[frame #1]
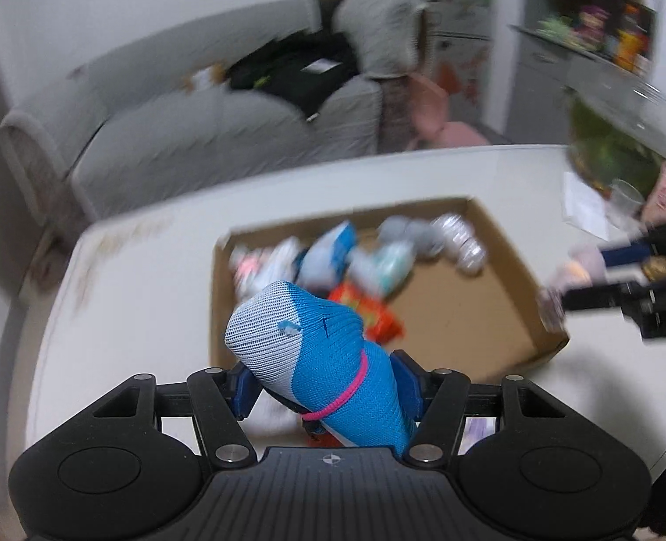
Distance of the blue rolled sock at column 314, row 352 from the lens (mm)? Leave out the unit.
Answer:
107
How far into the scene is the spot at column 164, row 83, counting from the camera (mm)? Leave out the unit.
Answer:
986
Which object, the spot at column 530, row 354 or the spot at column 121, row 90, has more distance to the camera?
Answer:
spot at column 121, row 90
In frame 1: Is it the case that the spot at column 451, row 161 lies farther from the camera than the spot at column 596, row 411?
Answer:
Yes.
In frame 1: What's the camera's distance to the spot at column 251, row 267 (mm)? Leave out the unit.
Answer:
312
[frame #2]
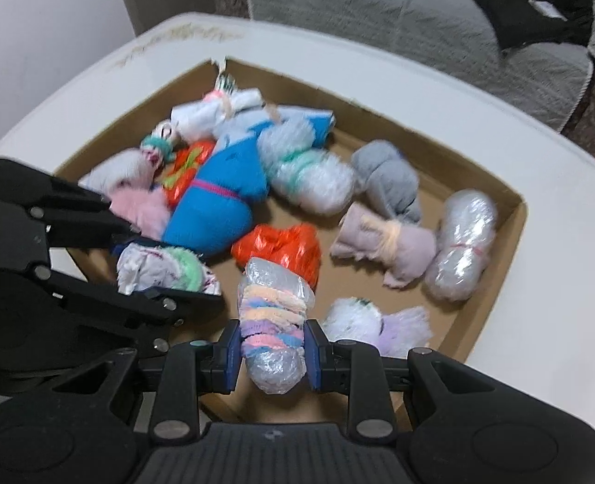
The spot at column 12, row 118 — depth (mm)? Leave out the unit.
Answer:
736
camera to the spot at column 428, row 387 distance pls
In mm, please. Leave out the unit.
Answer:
69
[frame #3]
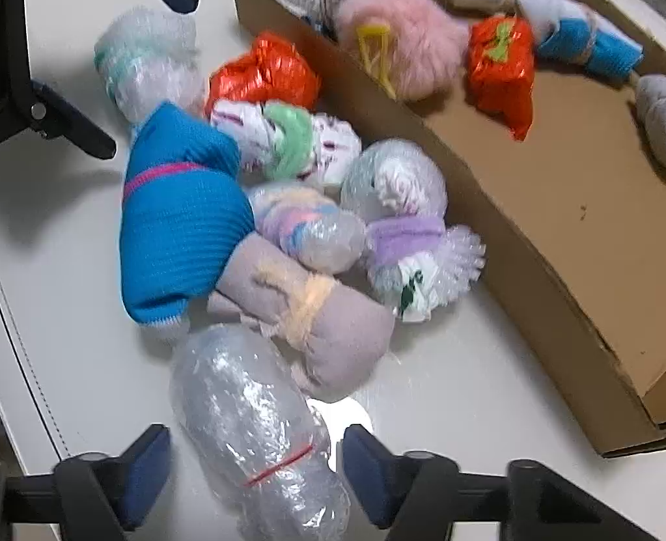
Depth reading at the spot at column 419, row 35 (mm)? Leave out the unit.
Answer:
180
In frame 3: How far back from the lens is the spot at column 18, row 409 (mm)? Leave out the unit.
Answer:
142
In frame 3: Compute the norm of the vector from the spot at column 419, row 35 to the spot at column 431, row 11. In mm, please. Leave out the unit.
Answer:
20
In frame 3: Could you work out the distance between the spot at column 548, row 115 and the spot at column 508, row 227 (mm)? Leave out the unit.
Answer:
114
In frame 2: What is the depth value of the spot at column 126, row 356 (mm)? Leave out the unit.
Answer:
80
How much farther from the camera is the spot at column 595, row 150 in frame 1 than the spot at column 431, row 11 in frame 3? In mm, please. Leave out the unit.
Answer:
222
